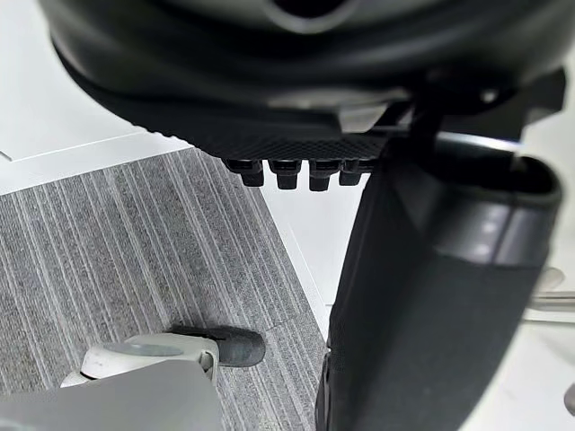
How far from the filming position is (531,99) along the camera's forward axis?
0.166 ft

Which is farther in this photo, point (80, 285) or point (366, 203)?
point (80, 285)

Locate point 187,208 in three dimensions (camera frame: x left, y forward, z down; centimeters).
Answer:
(24.5, 59.1, -4.3)

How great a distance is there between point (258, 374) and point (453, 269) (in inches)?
24.46

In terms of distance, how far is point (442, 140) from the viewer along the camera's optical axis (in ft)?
0.150

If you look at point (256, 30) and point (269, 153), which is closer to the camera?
point (256, 30)

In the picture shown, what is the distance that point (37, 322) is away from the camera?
48.2 centimetres

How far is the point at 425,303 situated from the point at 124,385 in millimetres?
190

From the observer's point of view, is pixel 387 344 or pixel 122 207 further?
pixel 122 207

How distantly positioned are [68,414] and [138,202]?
0.511 meters

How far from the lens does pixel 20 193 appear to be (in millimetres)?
511

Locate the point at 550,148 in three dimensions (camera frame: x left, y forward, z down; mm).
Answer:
(-122, 131, -39)

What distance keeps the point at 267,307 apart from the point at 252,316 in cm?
3.8

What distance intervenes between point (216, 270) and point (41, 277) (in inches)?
12.13

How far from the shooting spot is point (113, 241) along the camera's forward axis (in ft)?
1.770

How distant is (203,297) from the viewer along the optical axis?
1.856 ft

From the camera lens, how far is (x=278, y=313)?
23.78 inches

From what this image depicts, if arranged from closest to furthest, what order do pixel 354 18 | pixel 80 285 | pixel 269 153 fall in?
pixel 354 18, pixel 269 153, pixel 80 285

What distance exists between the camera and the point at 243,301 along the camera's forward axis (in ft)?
1.925

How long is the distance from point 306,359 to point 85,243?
51.3cm

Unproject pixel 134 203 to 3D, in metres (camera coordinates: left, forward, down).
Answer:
(0.343, 0.563, -0.052)

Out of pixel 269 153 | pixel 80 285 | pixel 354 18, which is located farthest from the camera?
pixel 80 285

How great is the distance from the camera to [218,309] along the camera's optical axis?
570 millimetres
